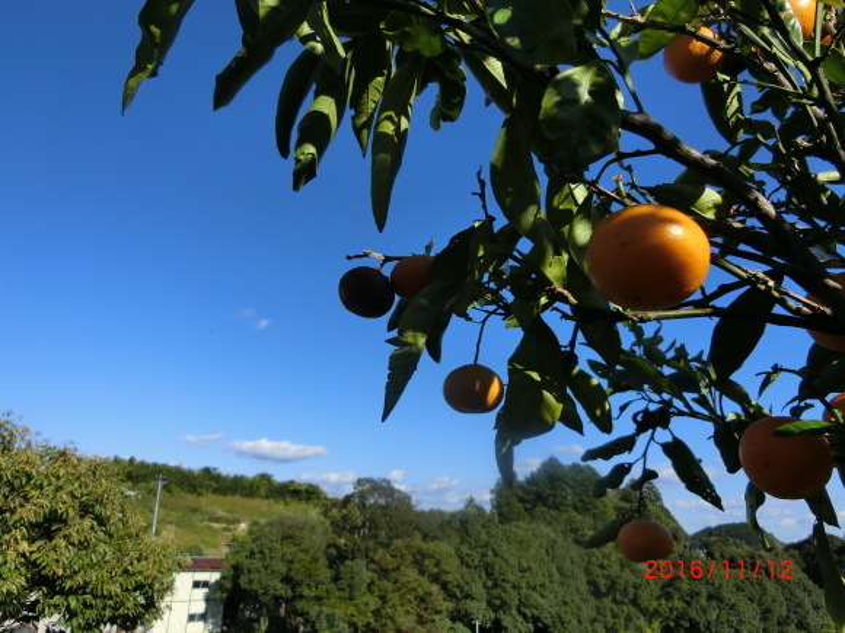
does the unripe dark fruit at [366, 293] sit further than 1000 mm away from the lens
no
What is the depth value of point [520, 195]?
473 mm
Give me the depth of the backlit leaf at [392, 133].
503 mm
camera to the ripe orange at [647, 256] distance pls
438 mm
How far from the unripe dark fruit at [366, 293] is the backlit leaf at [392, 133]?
232 mm
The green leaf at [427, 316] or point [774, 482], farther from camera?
point [774, 482]
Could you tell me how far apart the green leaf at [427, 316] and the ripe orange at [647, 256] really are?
131 mm
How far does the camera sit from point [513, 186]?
475 mm
